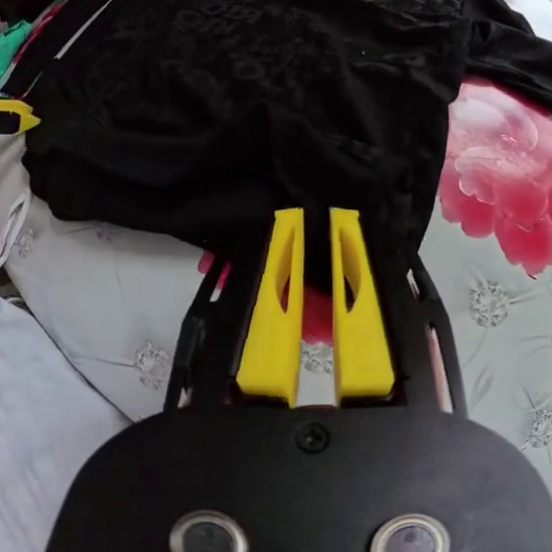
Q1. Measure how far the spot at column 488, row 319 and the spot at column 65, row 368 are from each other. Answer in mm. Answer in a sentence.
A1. The direct distance between the spot at column 488, row 319 and the spot at column 65, row 368 works out to 378 mm.

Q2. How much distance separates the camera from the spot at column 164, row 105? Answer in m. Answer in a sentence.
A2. In this image, the depth of the spot at column 164, row 105 is roughly 0.244 m.

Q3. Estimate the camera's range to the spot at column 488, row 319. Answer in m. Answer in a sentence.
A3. In camera coordinates, the spot at column 488, row 319 has a depth of 0.183 m.

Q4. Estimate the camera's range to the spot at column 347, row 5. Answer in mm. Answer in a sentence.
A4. Relative to the camera, the spot at column 347, row 5 sits at a depth of 219 mm.

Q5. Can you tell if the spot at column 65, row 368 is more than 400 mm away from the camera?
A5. no

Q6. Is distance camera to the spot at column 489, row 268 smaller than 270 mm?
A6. yes

